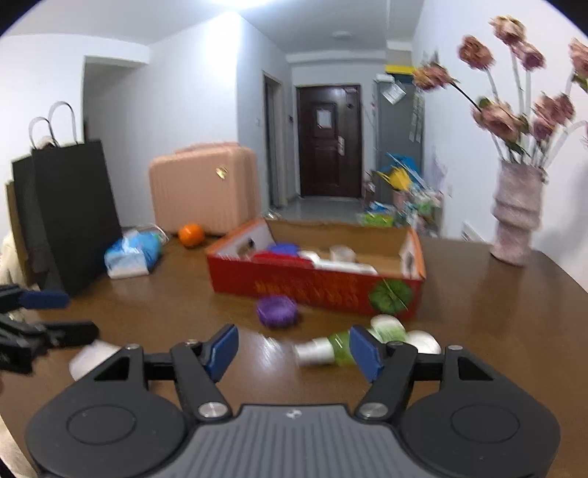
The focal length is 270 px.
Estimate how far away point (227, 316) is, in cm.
38.2
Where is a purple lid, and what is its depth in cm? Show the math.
Position in the image: (276, 311)
Edges: (257, 311), (297, 311)
Span in the image = 297 - 257 = 40 px
Real span ≈ 5.3 cm
Distance from the camera = focal length * real span / span in the image = 270 * 5.3 / 40 = 35.8 cm
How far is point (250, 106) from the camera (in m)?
2.783
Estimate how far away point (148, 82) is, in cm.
253.9
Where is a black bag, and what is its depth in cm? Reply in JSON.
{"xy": [68, 218], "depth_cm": 42.6}
